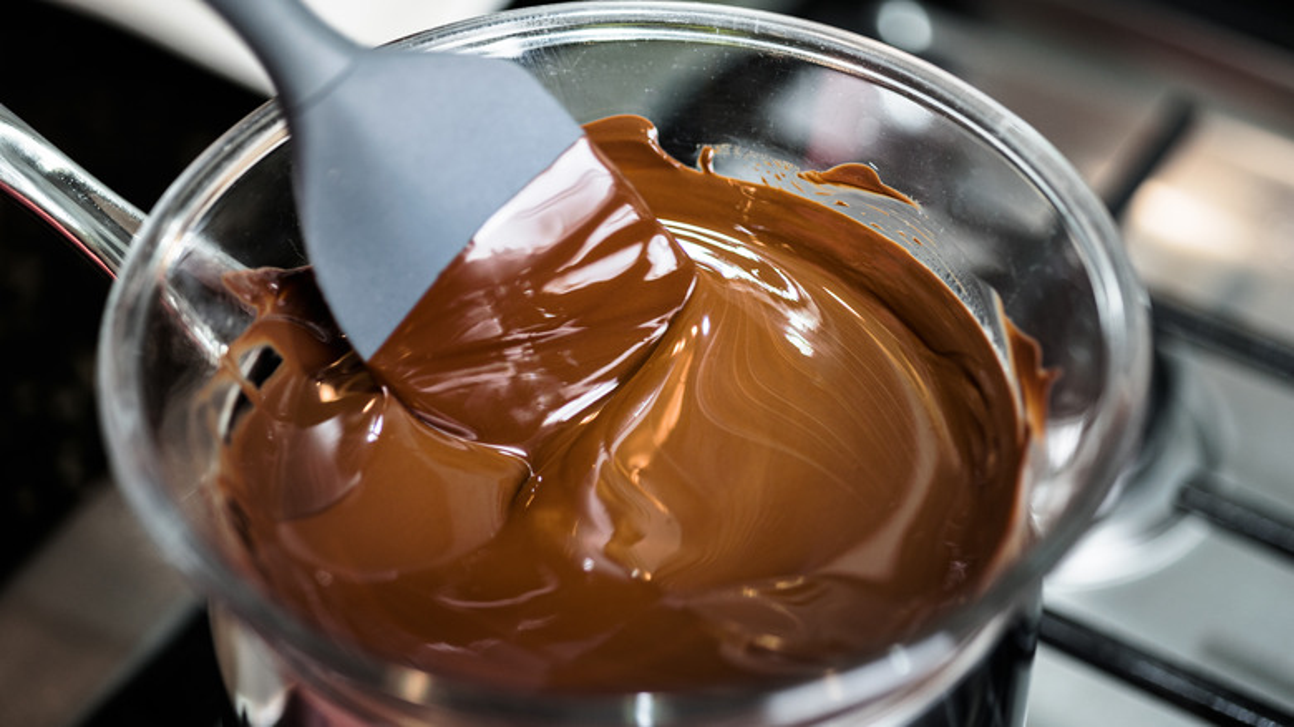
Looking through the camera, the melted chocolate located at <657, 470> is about 370 mm away.
